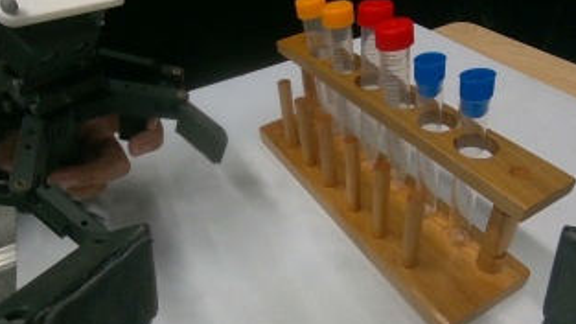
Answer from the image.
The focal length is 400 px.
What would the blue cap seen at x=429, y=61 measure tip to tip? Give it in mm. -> Approx. 22 mm.
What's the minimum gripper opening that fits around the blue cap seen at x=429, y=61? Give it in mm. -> Approx. 15 mm.
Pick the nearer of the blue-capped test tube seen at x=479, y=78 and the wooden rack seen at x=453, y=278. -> The blue-capped test tube.
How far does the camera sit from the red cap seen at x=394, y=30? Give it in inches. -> Approx. 8.2 in.
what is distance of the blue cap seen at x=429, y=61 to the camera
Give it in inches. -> Approx. 8.0 in.
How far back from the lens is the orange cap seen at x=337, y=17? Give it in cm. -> Approx. 25.6 cm.
